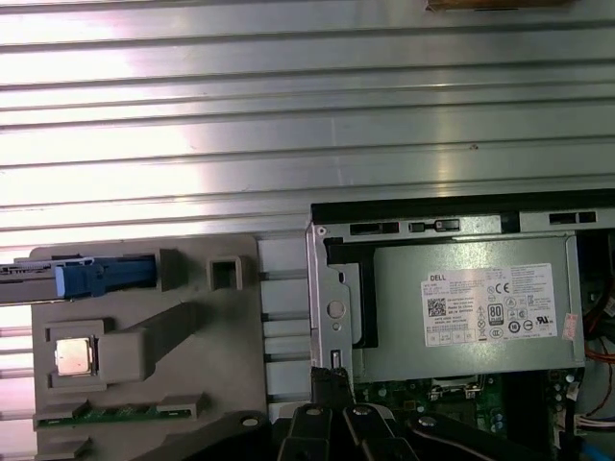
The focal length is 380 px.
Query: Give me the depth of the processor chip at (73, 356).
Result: 0.344 m
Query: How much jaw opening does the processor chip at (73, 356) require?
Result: 0.033 m
